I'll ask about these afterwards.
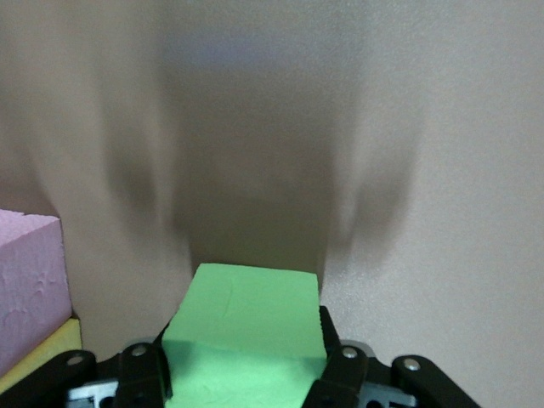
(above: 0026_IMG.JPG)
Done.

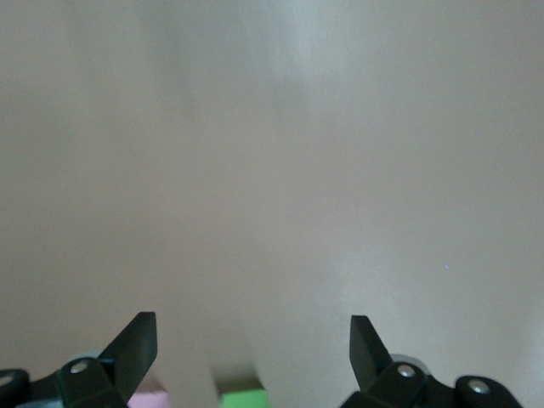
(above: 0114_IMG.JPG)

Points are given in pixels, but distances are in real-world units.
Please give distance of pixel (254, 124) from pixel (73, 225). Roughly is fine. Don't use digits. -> two hundred seventy-seven millimetres
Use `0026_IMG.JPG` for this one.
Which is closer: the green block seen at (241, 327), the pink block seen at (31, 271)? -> the green block
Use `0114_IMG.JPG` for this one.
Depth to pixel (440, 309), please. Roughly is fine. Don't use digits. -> four hundred eleven millimetres
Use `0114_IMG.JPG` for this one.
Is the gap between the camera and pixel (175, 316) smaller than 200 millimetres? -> no
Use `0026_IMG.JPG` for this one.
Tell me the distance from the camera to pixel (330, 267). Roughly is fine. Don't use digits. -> one hundred sixty-five millimetres
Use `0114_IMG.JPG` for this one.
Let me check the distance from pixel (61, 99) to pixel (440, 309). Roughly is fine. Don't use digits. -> five hundred forty-seven millimetres
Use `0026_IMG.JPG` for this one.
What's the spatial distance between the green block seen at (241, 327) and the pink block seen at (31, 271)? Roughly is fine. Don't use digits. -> one hundred seventeen millimetres
